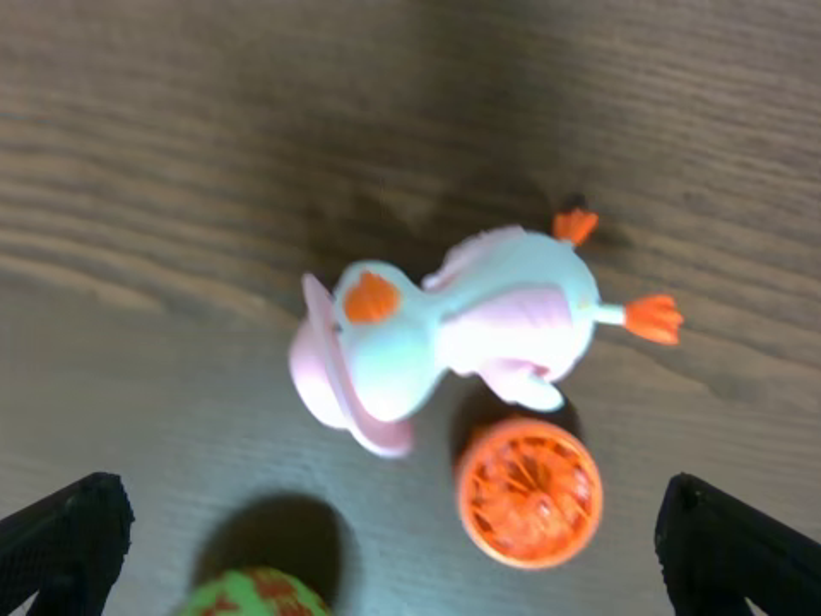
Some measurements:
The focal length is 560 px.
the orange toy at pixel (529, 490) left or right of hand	right
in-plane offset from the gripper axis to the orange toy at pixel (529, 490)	right by 2.1 in / down by 2.9 in
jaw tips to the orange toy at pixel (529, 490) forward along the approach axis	3.1 in
